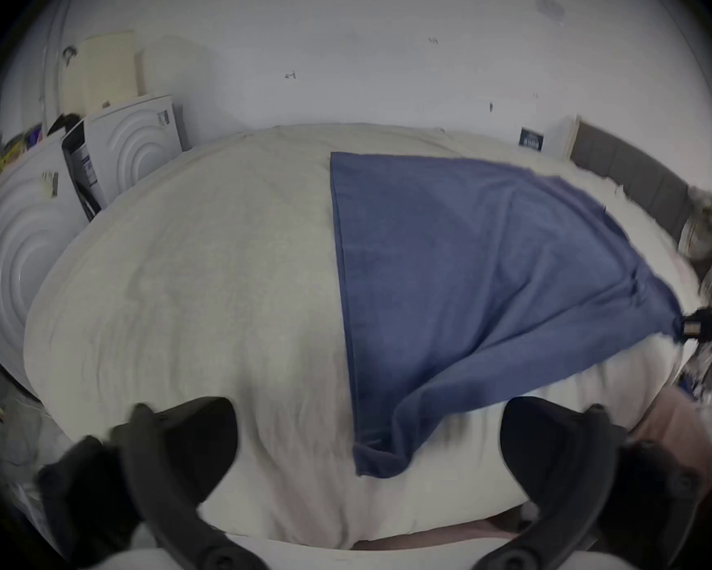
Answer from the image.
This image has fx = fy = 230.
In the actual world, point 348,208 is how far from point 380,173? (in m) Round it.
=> about 0.13 m
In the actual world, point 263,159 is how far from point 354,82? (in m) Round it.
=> about 0.75 m
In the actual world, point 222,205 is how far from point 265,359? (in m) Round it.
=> about 0.26 m
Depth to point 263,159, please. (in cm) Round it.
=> about 44 cm
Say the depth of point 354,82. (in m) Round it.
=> about 0.79 m
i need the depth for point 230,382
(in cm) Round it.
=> about 14 cm
